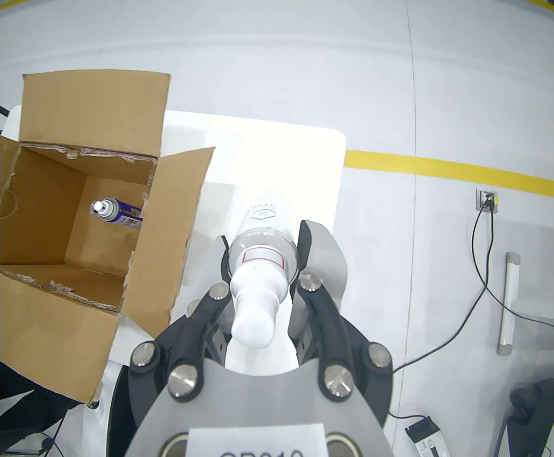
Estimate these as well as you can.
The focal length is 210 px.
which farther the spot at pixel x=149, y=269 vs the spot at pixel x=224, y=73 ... spot at pixel x=224, y=73
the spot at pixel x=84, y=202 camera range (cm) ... 47.3
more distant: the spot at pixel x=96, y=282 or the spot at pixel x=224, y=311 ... spot at pixel x=96, y=282
